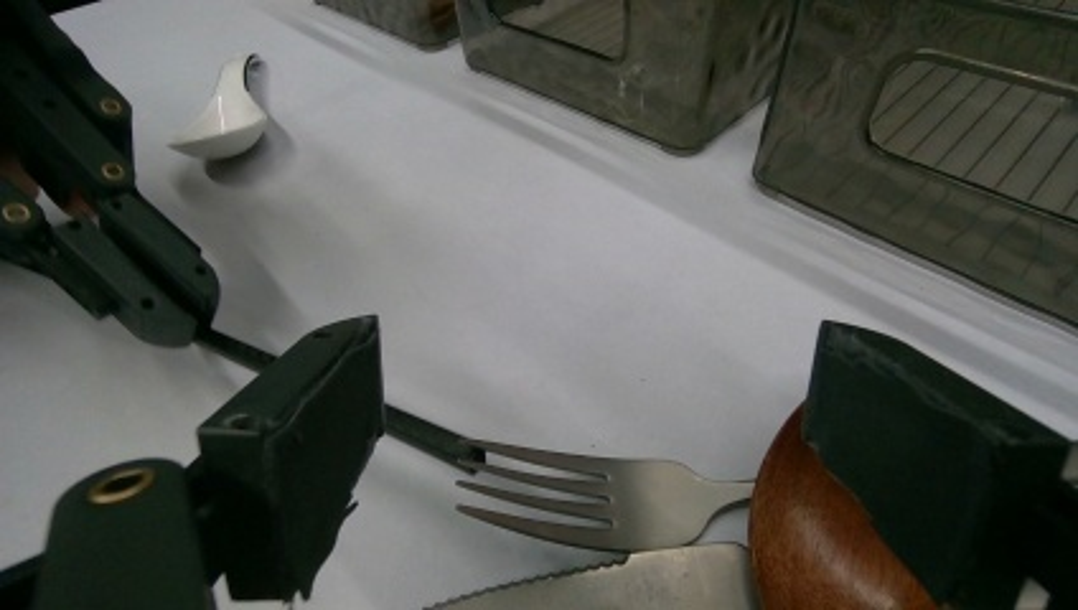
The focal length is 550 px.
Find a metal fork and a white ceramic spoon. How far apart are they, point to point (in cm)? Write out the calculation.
Metal fork: at (649, 501), depth: about 13.6 cm
White ceramic spoon: at (227, 130), depth: about 24.7 cm
Gap in the image plane: about 21.0 cm
Depth gap = 24.7 - 13.6 = 11.1 cm
Straight-line distance = sqrt(gap in the image plane^2 + depth gap^2) = sqrt(21.0^2 + 11.1^2) = 23.8 cm
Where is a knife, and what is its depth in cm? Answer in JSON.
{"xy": [690, 578], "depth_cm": 12.3}
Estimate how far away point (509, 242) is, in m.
0.206
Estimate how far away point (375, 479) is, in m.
0.149
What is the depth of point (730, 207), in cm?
20.7
